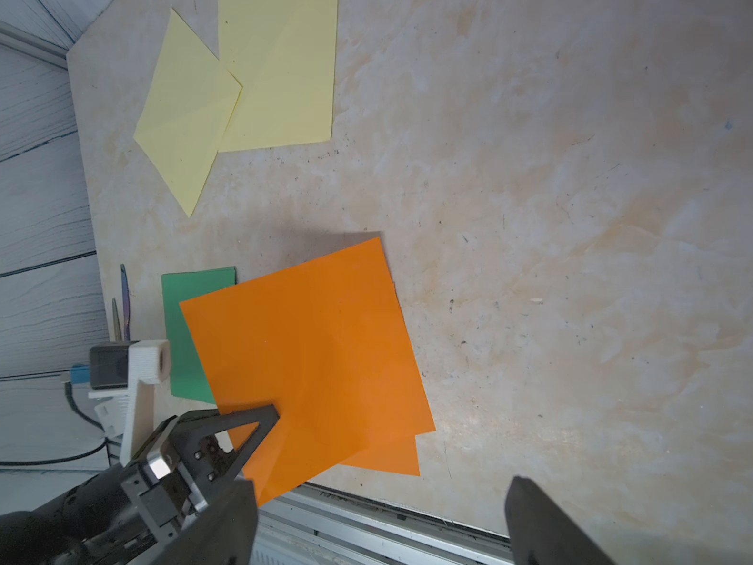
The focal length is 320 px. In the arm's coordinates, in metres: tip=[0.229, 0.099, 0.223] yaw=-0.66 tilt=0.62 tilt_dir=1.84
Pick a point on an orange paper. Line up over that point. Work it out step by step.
Orange paper: at (310, 346)
Going straight down, the gripper lands at: (506, 341)
Error right in the image: about -0.158 m
Error up in the image: about -0.010 m
Image right, in the arm's axes = (cos(yaw), sin(yaw)) = (cos(-0.66), sin(-0.66)) = (0.790, -0.613)
Image up, in the arm's axes = (-sin(yaw), cos(yaw)) = (0.613, 0.790)
Move = error right * image right + error up * image up = -0.158 * (0.790, -0.613) + (-0.010) * (0.613, 0.790) = (-0.131, 0.089) m
New position = tip + move = (0.229, 0.099) + (-0.131, 0.089) = (0.098, 0.188) m
Distance to move = sqrt((-0.131)^2 + 0.089^2) = 0.158 m
Lined up before the move (within 0.02 m)? 0.158 >= 0.02, so no
